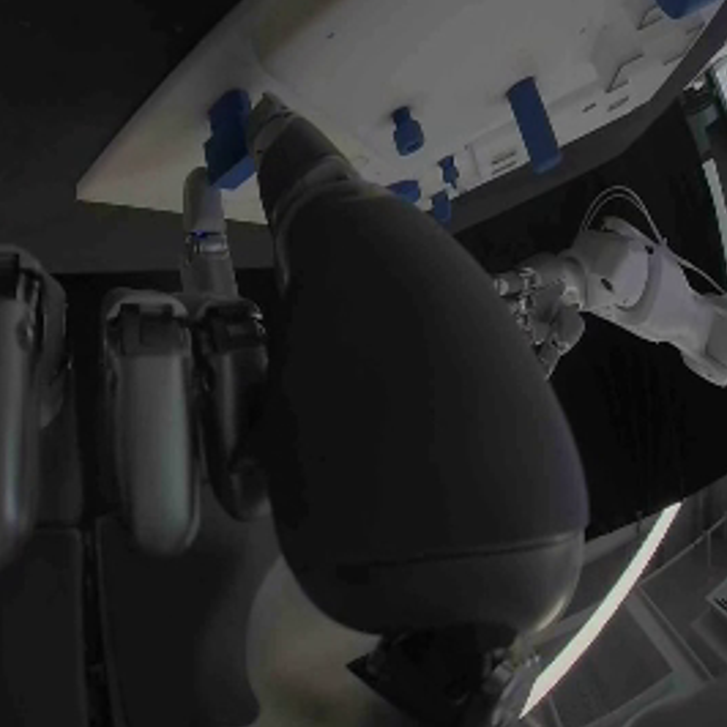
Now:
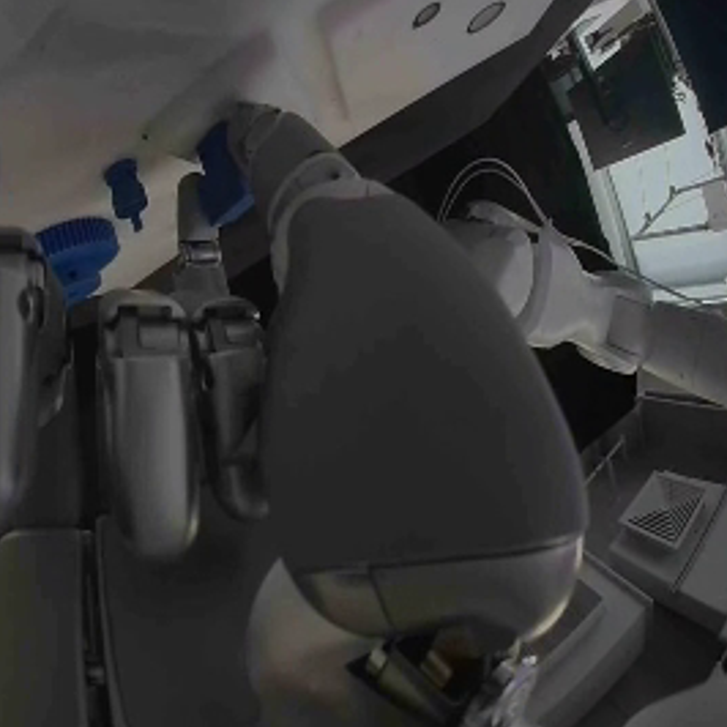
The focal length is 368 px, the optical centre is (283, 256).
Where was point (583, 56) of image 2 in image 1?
[720, 92]
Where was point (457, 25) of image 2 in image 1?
[604, 108]
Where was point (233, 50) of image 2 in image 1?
[516, 119]
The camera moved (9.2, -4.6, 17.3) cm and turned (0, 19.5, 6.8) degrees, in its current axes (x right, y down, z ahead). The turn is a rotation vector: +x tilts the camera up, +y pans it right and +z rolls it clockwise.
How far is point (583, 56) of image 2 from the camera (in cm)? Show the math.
In image 1: (720, 92)
Lens distortion: too large to triangulate
Depth ≈ 116.7 cm
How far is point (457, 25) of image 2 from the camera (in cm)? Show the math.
In image 1: (604, 108)
Lens distortion: too large to triangulate
Depth ≈ 15.2 cm
